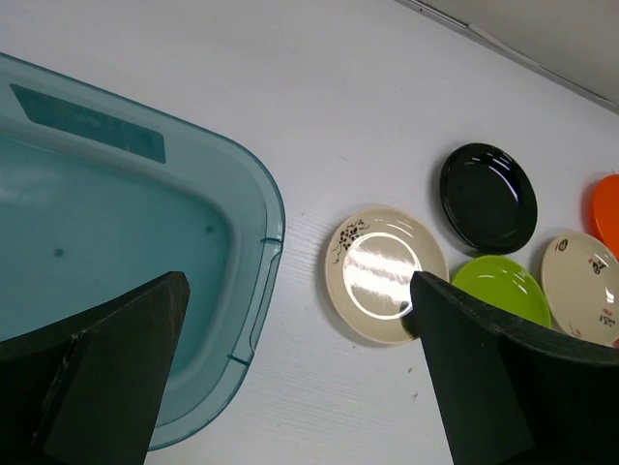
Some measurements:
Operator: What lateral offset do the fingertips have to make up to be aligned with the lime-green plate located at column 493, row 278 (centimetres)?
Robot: right by 23.0 centimetres
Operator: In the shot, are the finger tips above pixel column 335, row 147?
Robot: no
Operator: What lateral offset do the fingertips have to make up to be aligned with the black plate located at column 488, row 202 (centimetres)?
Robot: right by 23.8 centimetres
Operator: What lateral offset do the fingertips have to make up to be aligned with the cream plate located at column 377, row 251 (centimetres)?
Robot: right by 8.1 centimetres
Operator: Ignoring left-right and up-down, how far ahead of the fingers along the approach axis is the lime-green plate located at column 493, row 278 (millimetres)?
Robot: about 170 millimetres
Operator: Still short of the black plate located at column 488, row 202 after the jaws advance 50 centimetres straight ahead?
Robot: no
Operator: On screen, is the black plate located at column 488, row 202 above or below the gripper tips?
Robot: above
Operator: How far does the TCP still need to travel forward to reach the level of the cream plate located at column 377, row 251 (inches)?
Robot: about 7.0 inches
